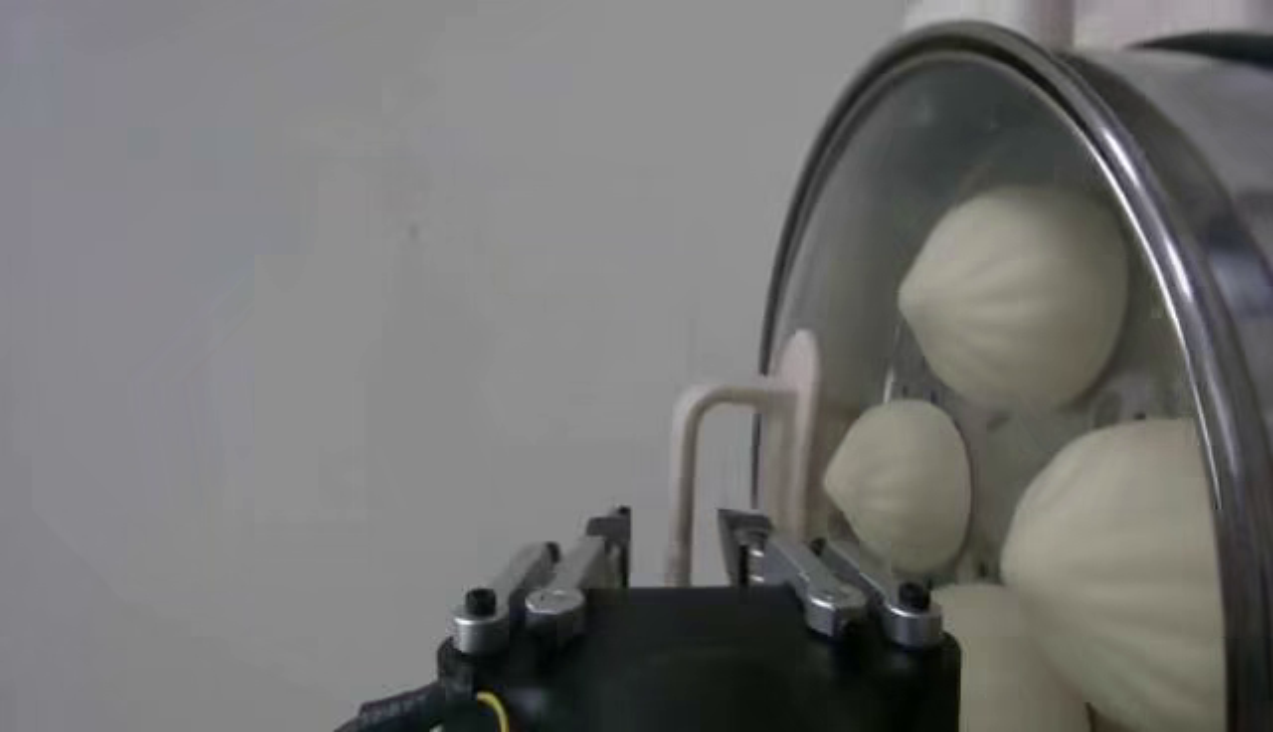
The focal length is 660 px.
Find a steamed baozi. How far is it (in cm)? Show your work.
Location: (896, 482)
Edge pixels: (861, 417), (955, 551)
Span in pixels = √((955 - 861)² + (551 - 417)²) = 164 px
Physical span ≈ 6.9 cm
Depth = focal length · physical span / span in pixels = 660 · 6.9 / 164 = 27.8 cm
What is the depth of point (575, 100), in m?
0.51
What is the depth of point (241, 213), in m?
0.50
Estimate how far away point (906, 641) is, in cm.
15.0
